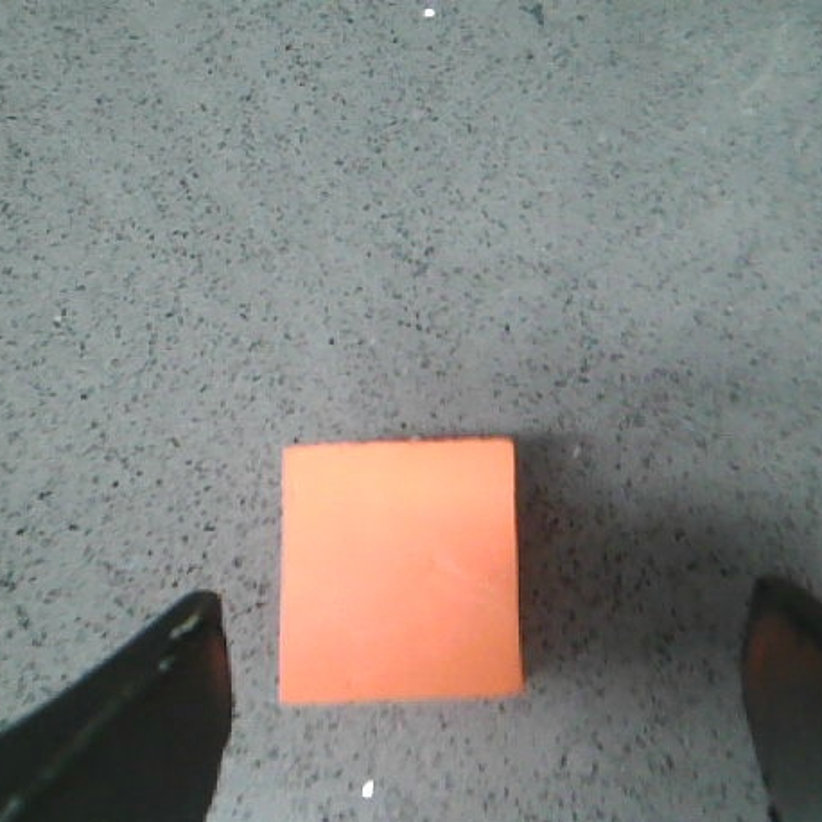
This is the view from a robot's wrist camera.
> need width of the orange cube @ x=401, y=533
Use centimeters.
5.8 centimeters.
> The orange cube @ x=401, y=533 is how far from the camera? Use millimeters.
221 millimeters.
